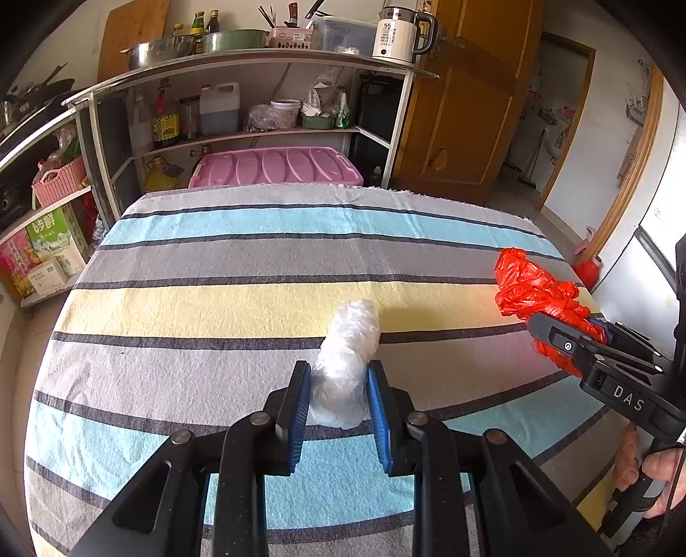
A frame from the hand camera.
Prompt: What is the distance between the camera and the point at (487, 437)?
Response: It's about 61 mm away.

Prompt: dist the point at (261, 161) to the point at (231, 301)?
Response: Roughly 808 mm in a straight line.

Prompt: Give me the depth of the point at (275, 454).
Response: It's about 63 mm away.

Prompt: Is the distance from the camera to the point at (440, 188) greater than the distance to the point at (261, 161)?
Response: Yes

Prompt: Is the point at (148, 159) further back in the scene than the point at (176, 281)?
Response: Yes

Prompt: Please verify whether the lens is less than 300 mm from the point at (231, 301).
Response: Yes

